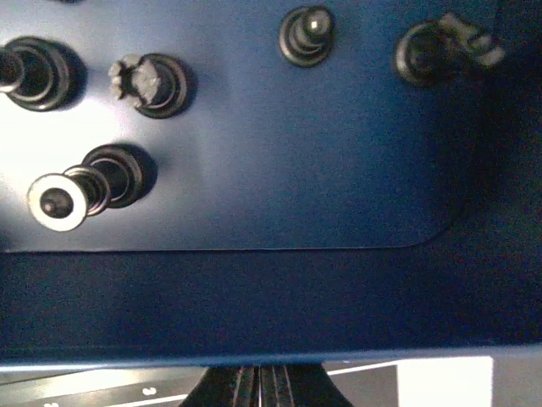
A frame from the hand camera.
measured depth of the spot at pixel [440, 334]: 0.078 m
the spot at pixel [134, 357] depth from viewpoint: 0.071 m
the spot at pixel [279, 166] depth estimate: 0.117 m
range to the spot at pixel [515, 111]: 0.105 m
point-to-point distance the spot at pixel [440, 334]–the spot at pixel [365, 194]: 0.053 m
